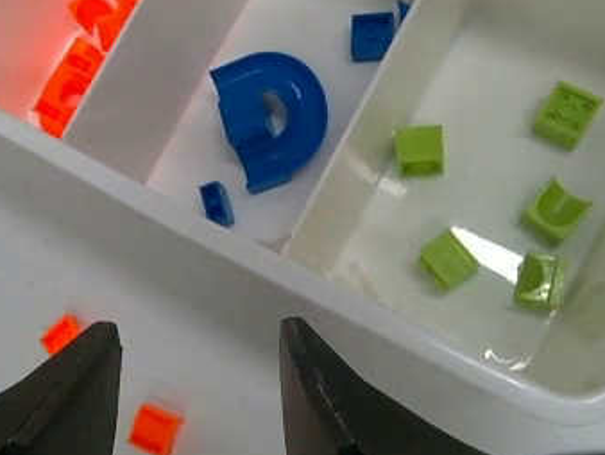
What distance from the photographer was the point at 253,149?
26.9cm

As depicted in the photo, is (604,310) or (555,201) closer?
(604,310)

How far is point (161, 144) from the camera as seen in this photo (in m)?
0.287

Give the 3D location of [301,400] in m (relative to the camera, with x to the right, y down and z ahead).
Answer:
(0.000, 0.025, 0.102)

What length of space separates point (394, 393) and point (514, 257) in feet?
0.206

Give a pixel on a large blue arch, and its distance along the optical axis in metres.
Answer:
(271, 117), 0.277 metres

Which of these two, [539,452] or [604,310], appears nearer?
[604,310]

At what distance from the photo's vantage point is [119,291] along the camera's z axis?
28.5cm

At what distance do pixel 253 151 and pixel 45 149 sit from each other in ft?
0.296

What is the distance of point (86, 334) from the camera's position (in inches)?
5.17

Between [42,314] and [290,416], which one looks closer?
[290,416]

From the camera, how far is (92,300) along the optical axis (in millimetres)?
286

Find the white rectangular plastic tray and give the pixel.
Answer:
(364, 296)

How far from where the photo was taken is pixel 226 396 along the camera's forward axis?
0.872ft

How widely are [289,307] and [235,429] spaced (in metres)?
0.050

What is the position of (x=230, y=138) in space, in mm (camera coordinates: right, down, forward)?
(-27, -33, 265)

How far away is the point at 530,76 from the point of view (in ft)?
0.877

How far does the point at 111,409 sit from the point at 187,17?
0.174 metres

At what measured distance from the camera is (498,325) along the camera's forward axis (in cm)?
24.8
